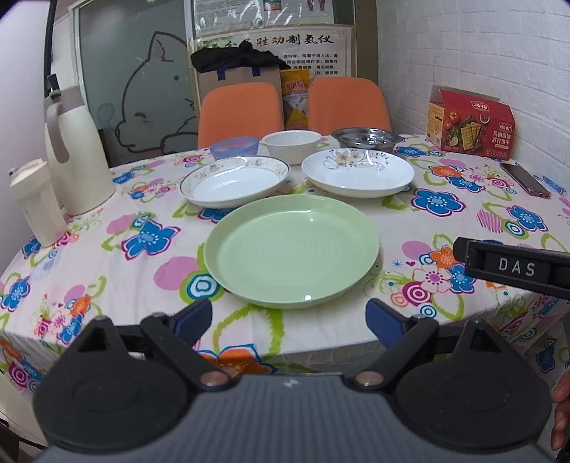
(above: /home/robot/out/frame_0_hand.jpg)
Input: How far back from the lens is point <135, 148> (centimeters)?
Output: From the lens, point <135, 148> is about 148 cm away.
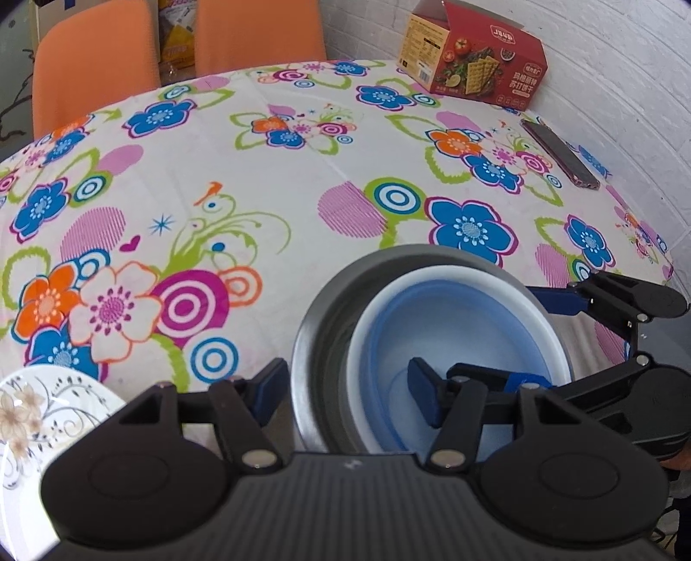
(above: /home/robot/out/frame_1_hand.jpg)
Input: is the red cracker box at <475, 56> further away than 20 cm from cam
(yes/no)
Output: yes
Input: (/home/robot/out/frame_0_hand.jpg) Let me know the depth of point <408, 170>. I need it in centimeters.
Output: The camera sees point <408, 170> at a depth of 39 cm.
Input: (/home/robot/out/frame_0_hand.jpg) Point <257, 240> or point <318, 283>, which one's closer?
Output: In the depth comparison of point <318, 283> and point <257, 240>, the closer one is point <318, 283>.
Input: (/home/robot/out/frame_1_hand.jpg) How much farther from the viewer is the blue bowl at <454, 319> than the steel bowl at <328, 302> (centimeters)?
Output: Depth-wise, the blue bowl at <454, 319> exceeds the steel bowl at <328, 302> by 3 cm.
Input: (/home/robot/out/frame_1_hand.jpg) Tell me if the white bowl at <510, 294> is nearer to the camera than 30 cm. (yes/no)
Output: yes
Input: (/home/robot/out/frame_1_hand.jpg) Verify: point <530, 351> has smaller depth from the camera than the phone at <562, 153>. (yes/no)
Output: yes
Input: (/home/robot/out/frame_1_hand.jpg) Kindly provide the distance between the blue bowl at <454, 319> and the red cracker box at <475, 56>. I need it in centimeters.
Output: Going straight from the blue bowl at <454, 319> to the red cracker box at <475, 56> covers 44 cm.
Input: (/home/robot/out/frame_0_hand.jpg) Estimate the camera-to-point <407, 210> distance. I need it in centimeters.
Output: From the lens, point <407, 210> is about 34 cm away.
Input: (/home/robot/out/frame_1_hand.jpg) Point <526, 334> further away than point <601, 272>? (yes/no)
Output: no
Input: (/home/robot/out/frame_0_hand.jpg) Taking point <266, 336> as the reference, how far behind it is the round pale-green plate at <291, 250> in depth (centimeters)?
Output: The round pale-green plate at <291, 250> is farther from the camera than point <266, 336> by 8 cm.
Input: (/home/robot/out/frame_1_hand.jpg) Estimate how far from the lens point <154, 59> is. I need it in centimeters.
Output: In camera coordinates, point <154, 59> has a depth of 50 cm.
